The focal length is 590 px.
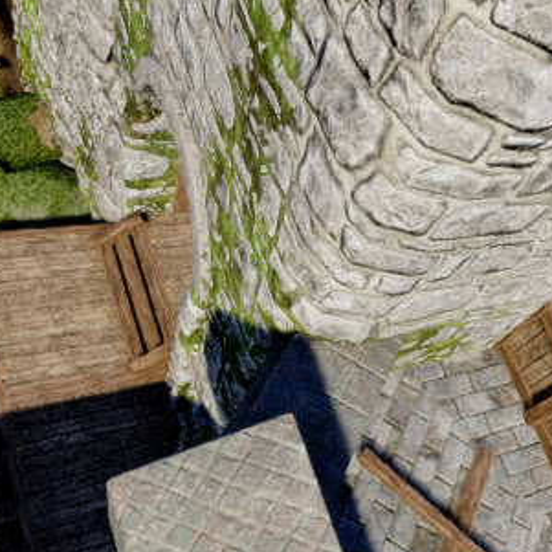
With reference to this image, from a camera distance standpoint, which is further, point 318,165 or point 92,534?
point 92,534

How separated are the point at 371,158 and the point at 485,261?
1.55 m

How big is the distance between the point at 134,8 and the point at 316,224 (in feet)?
18.2

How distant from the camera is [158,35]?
8.00 meters

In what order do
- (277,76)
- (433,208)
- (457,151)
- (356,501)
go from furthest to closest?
(356,501) > (277,76) > (433,208) > (457,151)

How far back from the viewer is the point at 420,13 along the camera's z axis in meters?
3.23

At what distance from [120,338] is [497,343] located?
6.36m

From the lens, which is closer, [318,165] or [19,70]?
[318,165]

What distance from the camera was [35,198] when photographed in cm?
1235

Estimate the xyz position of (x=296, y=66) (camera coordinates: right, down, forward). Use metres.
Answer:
(0.19, -1.44, 4.61)

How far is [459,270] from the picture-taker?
4.82 meters

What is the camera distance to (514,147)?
11.5ft

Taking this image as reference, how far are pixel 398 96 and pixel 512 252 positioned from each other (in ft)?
6.45

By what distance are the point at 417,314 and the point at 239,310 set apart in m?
2.19

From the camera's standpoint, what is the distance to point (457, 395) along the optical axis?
22.4 ft

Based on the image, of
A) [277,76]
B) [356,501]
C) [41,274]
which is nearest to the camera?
[277,76]

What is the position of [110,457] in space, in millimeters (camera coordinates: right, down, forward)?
(-2556, 2892, 9340)

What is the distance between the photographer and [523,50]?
9.85ft

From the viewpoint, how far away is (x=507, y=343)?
716 cm

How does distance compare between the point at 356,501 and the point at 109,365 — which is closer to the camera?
the point at 356,501

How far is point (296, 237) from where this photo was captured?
5013mm

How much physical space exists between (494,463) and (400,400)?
1.36 m

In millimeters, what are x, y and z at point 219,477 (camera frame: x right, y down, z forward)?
(-381, 1367, 3879)
